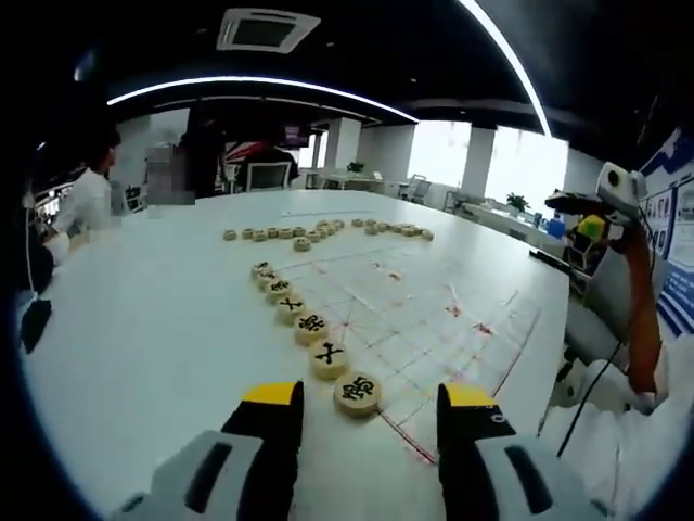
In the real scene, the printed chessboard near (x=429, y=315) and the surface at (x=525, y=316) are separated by 14 cm, point to point.
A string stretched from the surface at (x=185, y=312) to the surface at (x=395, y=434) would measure 20 cm.
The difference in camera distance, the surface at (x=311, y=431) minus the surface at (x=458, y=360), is -6 cm.
